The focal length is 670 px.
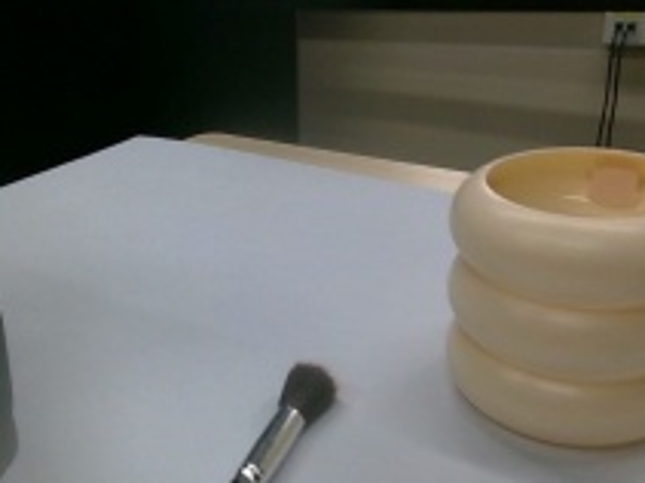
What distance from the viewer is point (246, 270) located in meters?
0.431

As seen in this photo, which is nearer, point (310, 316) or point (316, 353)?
point (316, 353)

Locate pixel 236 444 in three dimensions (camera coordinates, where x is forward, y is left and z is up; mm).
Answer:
(281, 37, -88)

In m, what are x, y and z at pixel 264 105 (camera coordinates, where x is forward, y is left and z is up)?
(1.540, 0.136, 0.310)

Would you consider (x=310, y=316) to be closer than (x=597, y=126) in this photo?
Yes

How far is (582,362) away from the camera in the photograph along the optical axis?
0.824 ft

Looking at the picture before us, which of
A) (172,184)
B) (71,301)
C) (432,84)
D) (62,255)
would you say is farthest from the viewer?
(432,84)

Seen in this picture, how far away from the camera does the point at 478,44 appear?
5.331ft

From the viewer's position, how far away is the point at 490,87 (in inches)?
64.68

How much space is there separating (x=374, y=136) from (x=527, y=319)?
165.9 centimetres

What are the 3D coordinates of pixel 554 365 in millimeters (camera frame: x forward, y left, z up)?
(256, -88, -47)

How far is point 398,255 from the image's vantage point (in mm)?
441

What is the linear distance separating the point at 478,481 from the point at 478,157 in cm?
153.1

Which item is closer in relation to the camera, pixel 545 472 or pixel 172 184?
pixel 545 472

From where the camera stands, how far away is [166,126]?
1635 millimetres

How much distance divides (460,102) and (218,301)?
4.650ft

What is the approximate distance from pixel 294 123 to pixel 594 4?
0.676m

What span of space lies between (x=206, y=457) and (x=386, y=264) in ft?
0.641

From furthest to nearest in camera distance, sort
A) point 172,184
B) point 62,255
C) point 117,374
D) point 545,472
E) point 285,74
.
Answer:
point 285,74, point 172,184, point 62,255, point 117,374, point 545,472

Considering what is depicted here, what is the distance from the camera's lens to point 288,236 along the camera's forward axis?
47.3 cm

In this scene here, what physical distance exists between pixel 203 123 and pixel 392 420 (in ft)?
4.628

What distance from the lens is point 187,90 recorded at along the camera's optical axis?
5.285 feet

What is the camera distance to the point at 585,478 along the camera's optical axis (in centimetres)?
25.8
